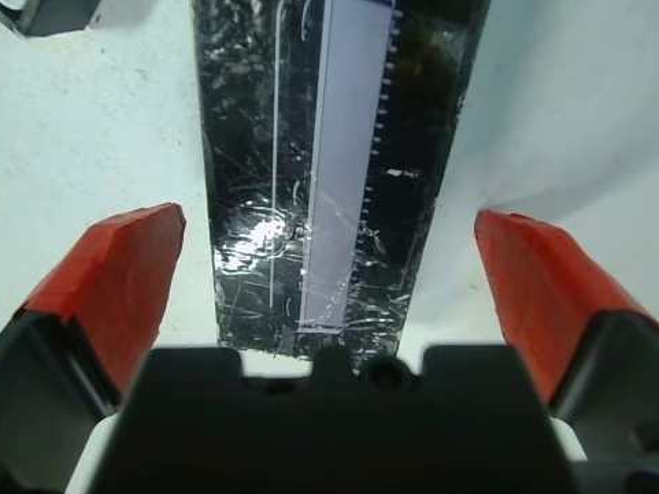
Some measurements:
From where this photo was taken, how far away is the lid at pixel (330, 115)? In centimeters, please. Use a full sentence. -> The depth of the lid at pixel (330, 115) is 9cm.
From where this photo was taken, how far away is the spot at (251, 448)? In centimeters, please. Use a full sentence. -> The depth of the spot at (251, 448) is 5cm.
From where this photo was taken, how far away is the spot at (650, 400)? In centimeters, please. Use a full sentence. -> The depth of the spot at (650, 400) is 7cm.
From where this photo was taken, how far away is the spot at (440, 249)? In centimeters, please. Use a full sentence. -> The depth of the spot at (440, 249) is 13cm.
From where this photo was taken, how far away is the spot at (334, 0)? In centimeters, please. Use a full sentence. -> The depth of the spot at (334, 0) is 8cm.
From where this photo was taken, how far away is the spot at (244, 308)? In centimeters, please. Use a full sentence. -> The depth of the spot at (244, 308) is 12cm.
